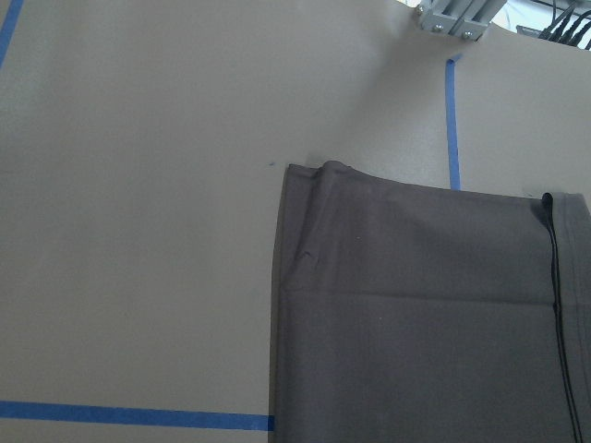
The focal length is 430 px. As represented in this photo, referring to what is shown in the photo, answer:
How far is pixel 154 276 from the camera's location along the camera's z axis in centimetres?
31.5

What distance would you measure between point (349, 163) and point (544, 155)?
8.13 inches

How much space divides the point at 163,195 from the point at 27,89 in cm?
13.9

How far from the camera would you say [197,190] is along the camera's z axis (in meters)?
0.34

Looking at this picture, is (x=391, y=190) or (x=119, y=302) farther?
(x=391, y=190)

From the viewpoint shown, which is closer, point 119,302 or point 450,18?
point 119,302

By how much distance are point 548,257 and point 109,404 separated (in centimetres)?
37.8

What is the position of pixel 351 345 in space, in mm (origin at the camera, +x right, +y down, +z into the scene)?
(42, 92, 326)

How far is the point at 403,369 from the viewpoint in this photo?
1.079 ft

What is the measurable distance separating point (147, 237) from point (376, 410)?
8.38 inches

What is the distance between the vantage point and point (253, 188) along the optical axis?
0.35m

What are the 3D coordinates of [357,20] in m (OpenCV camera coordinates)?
(0.062, -0.205, 0.433)

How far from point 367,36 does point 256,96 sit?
0.457 ft

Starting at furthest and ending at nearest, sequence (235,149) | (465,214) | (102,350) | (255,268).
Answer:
(465,214) > (235,149) > (255,268) > (102,350)

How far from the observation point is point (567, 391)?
350 mm

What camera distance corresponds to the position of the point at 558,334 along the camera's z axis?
0.36 meters

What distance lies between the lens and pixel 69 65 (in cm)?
35.4

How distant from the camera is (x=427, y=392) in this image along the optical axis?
1.073 feet

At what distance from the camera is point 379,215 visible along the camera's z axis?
36.8 centimetres

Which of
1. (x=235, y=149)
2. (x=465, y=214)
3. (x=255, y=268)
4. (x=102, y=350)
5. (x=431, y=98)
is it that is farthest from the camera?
(x=431, y=98)

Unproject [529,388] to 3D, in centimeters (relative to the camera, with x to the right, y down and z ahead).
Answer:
(18.8, 13.2, 34.5)

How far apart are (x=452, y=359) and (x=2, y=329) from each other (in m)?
0.33
